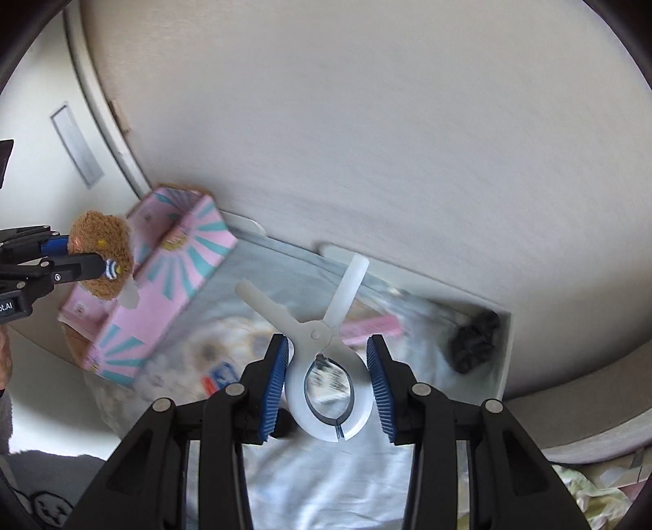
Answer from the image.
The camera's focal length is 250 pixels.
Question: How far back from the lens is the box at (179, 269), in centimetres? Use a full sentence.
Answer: From where the picture was taken, the box at (179, 269) is about 32.1 centimetres away.

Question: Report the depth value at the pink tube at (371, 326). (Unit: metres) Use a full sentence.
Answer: Measured from the camera, the pink tube at (371, 326) is 0.283 metres away.

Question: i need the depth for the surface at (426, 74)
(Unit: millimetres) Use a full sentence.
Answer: The z-distance from the camera to the surface at (426, 74) is 113 millimetres.

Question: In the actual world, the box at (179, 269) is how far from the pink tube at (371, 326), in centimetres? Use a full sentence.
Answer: Taking depth into account, the box at (179, 269) and the pink tube at (371, 326) are 27.7 centimetres apart.

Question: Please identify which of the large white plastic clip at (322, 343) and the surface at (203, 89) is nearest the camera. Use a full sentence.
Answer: Depth-wise, of the large white plastic clip at (322, 343) and the surface at (203, 89), the nearer is the large white plastic clip at (322, 343).

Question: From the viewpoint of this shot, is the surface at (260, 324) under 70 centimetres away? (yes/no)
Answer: yes

